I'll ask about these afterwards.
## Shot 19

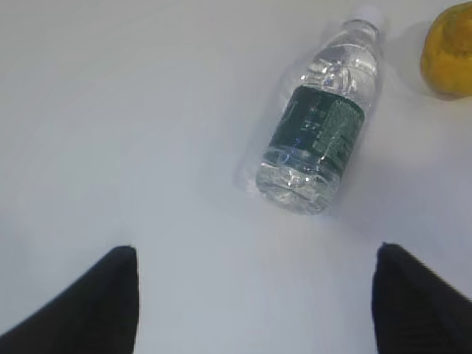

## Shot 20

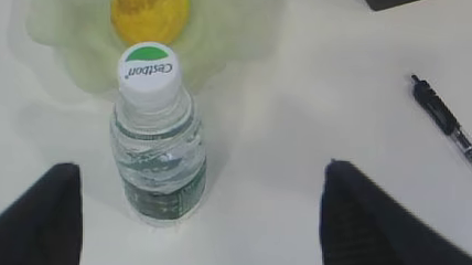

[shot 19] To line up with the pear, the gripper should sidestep right.
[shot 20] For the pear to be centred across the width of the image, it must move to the right.
